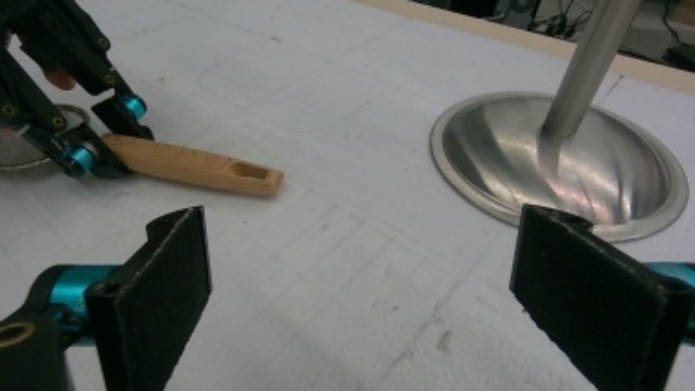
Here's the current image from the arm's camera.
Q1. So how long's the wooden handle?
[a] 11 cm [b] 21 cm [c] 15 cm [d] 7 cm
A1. [a]

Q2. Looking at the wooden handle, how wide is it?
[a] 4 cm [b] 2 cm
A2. [b]

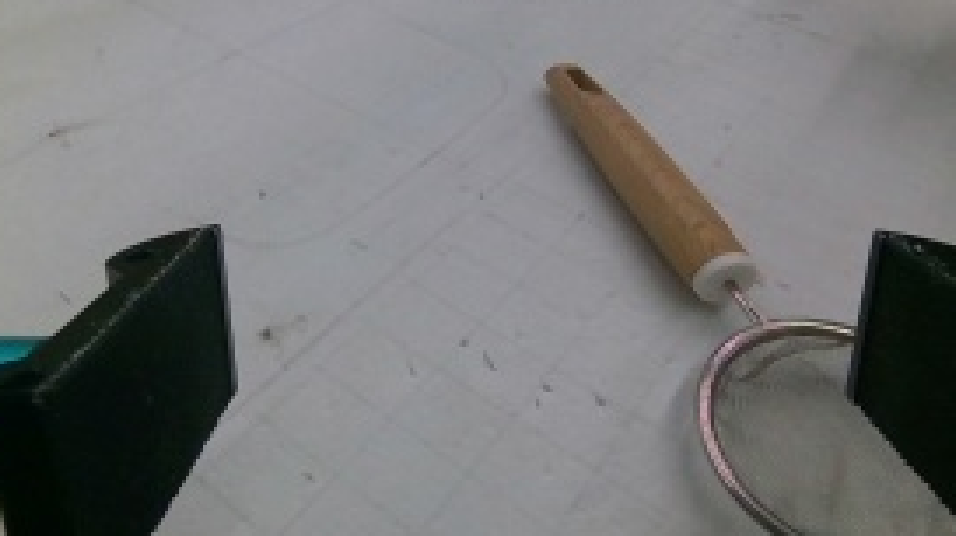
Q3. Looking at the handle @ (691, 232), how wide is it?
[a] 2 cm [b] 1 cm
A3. [a]

